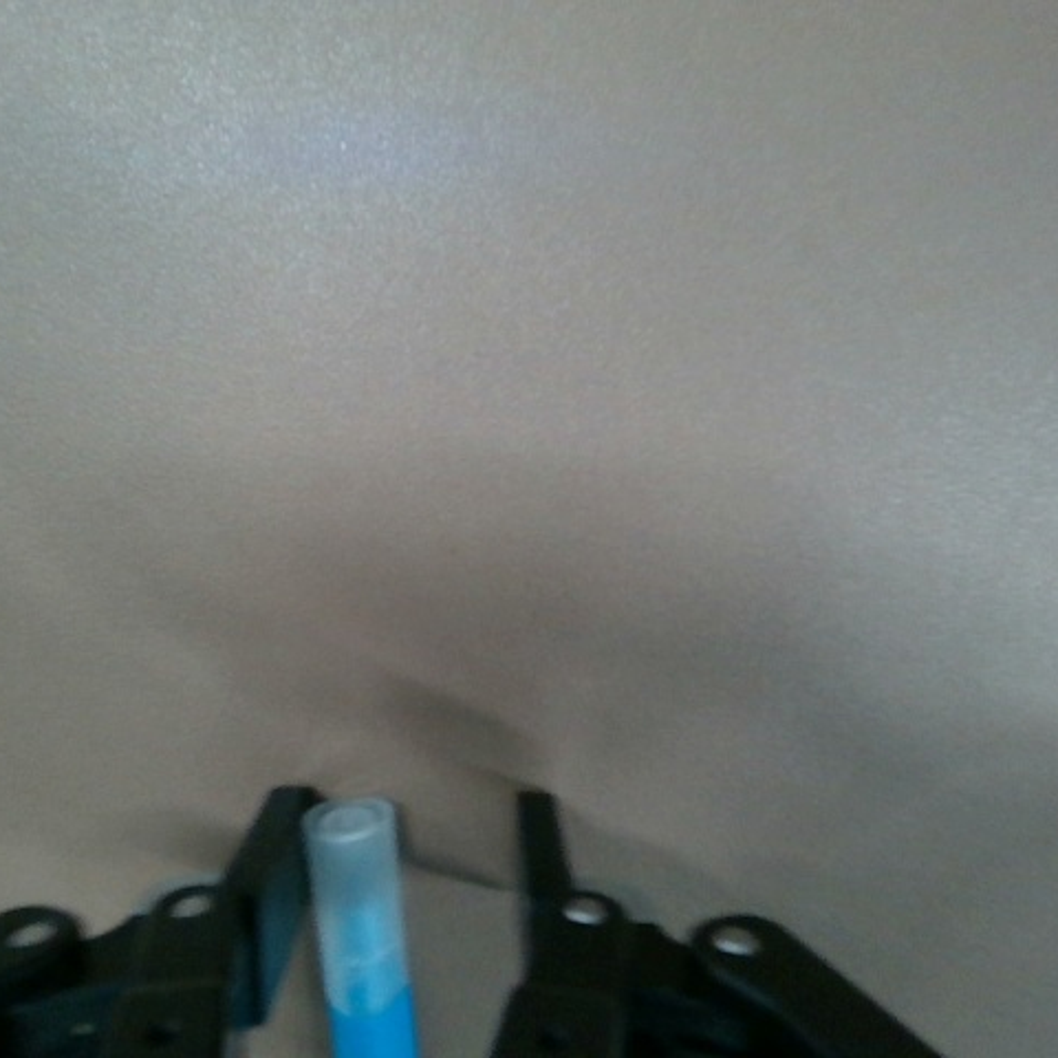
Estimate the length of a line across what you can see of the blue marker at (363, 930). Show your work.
Physical span ≈ 1.6 cm
Endpoints: (317, 935), (405, 926)
Span in pixels = √((405 - 317)² + (935 - 926)²) = 88 px
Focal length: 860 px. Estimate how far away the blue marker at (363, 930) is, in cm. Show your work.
Depth = focal length × physical span / span in pixels = 860 × 1.6 / 88 = 15.6 cm
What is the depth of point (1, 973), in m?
0.10
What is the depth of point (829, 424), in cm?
14.3
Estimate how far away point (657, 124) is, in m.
0.14
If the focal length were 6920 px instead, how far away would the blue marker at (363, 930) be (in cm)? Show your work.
Depth = focal length × physical span / span in pixels = 6920 × 1.6 / 88 = 125.8 cm
